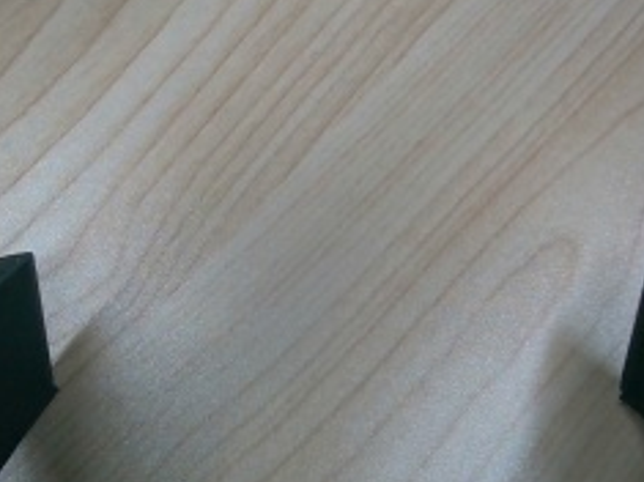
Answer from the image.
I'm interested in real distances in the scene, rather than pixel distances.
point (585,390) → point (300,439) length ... 1.9 inches.
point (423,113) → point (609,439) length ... 2.7 inches.
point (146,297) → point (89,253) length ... 0.6 inches.
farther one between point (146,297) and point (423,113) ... Point (423,113).
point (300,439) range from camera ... 3.6 inches.
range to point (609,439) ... 3.8 inches.
